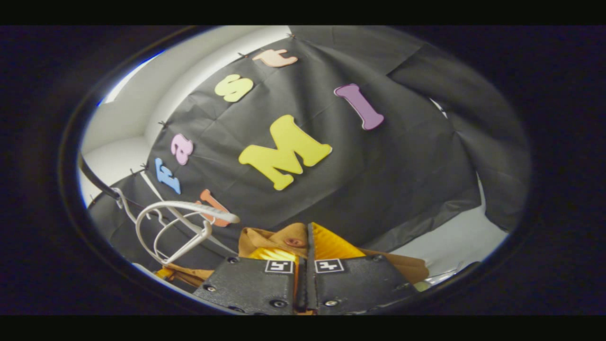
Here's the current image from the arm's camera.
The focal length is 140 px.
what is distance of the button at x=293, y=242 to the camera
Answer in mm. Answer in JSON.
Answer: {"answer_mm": 104}
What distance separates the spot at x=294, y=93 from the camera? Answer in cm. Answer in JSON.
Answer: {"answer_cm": 46.2}
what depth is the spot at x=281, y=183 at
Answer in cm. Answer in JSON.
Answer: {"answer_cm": 69.3}
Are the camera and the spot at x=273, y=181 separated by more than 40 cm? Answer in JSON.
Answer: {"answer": true}
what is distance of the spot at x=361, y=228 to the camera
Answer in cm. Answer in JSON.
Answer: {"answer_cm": 82.8}
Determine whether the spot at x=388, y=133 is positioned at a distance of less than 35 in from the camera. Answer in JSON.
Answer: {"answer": true}
